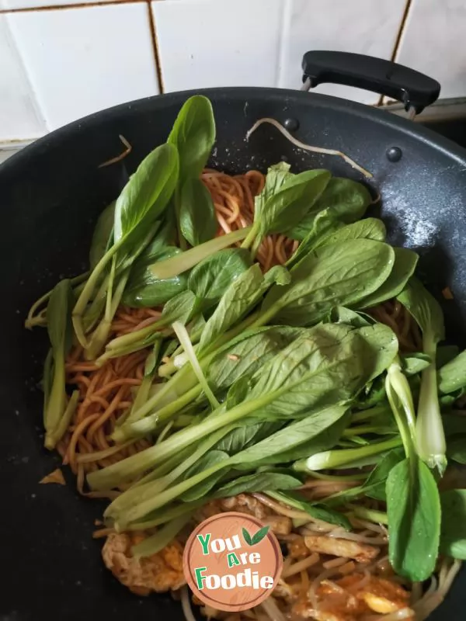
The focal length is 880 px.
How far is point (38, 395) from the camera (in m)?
0.60
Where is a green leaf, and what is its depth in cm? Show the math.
Pixel: (429, 376)
Edge pixels: (416, 279), (441, 473)
Apparent size = √((441 − 416)² + (473 − 279)²) = 196 px
True size ≈ 12.6 cm
Distance = focal length × true size / apparent size = 880 × 12.6 / 196 = 56.6 cm
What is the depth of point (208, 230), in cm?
62.6
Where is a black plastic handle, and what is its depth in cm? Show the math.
Pixel: (370, 77)
Edge pixels: (304, 60), (439, 92)
Apparent size = √((439 − 304)² + (92 − 60)²) = 139 px
True size ≈ 9.7 cm
Distance = focal length × true size / apparent size = 880 × 9.7 / 139 = 61.4 cm
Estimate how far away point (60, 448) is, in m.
0.59
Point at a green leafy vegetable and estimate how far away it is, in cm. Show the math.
Pixel: (126, 239)
Edge pixels: (81, 345), (168, 144)
Apparent size = √((168 − 81)² + (345 − 144)²) = 219 px
True size ≈ 14.9 cm
Distance = focal length × true size / apparent size = 880 × 14.9 / 219 = 59.9 cm
